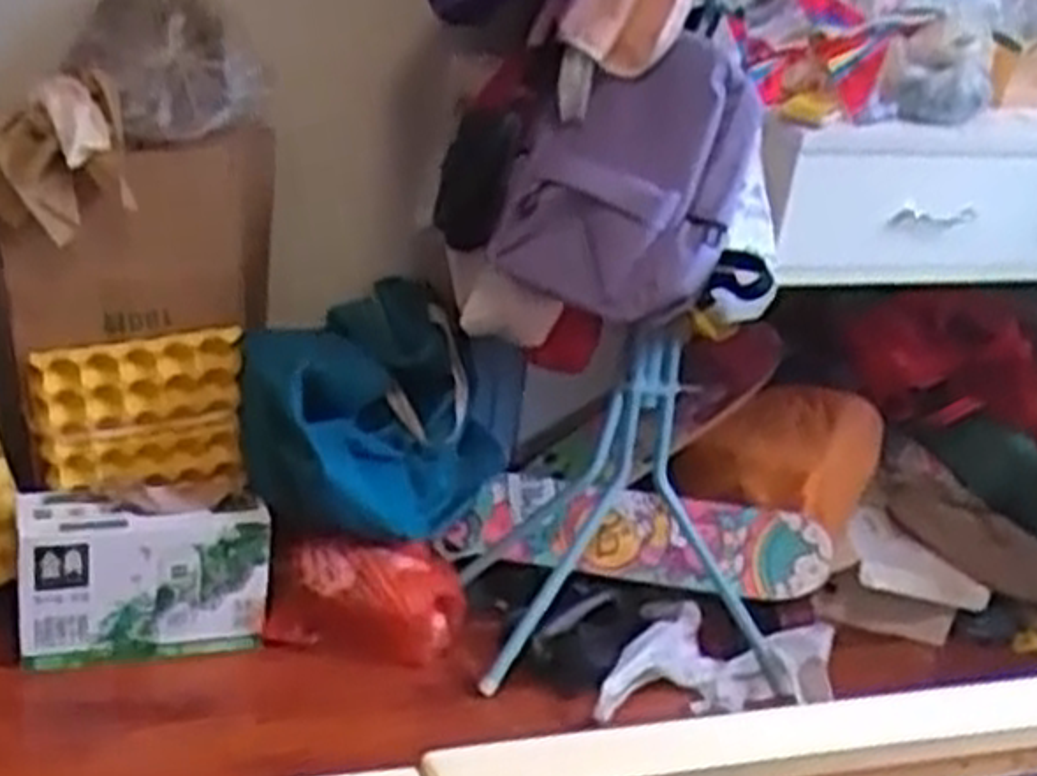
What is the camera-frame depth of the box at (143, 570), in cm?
174.5
